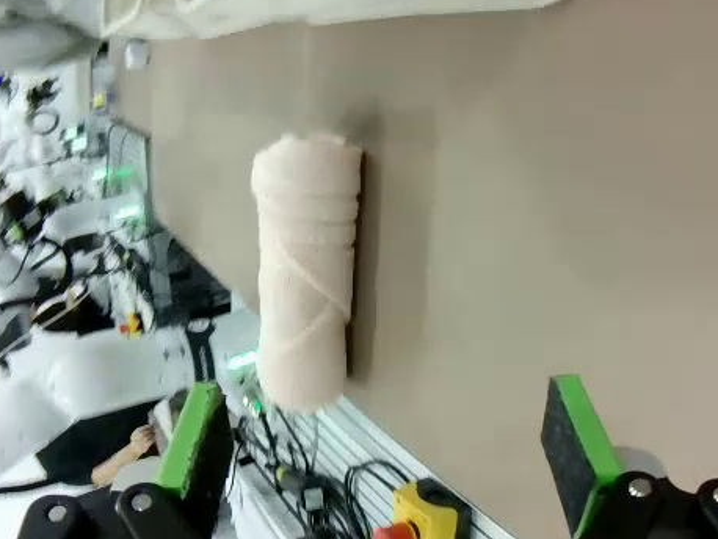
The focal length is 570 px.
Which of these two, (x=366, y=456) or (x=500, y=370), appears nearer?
(x=500, y=370)

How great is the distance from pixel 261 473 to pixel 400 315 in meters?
0.954

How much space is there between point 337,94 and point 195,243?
0.460m

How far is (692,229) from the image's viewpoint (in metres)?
0.213

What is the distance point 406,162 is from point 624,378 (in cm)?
19.9

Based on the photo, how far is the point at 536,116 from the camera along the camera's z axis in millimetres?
275

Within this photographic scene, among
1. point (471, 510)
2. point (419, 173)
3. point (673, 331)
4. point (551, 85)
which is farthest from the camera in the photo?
point (471, 510)

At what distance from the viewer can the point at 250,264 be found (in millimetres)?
644

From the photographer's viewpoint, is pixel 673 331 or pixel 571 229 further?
pixel 571 229

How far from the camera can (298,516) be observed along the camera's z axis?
3.412 feet

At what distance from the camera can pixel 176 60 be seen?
0.804 meters

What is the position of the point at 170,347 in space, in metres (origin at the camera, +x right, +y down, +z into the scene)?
(-0.319, 0.131, 0.919)

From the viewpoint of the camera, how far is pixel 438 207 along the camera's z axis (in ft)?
1.161

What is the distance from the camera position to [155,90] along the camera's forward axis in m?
0.932

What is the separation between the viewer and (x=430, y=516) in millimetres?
590

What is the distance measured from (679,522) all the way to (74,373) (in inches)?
34.36

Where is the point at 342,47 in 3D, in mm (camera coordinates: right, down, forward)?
(-14, -171, 416)

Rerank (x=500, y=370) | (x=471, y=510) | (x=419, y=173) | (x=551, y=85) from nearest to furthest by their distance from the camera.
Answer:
(x=551, y=85) → (x=500, y=370) → (x=419, y=173) → (x=471, y=510)

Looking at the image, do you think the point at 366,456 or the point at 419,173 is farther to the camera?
the point at 366,456

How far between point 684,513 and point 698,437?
0.160 meters

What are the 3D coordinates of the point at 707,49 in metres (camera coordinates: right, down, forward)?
(0.142, -0.090, 0.190)

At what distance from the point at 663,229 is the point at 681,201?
15 mm

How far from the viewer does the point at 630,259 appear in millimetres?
242
